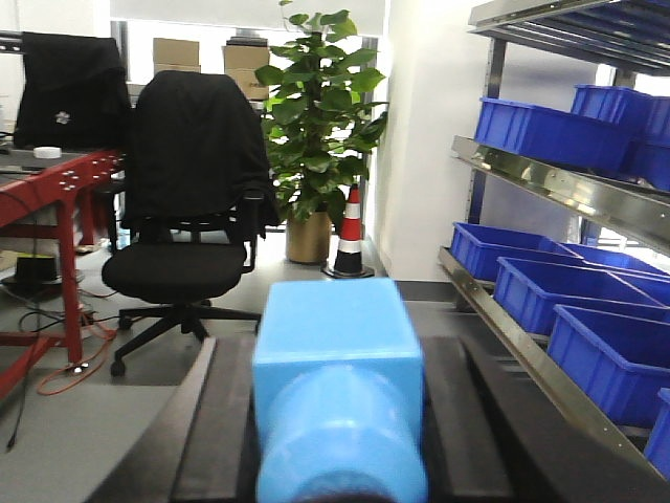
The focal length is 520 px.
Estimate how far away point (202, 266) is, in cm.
192.7
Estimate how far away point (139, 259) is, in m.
1.936
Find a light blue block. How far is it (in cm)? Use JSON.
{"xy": [332, 331], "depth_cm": 9.0}
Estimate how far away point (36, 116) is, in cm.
209.8
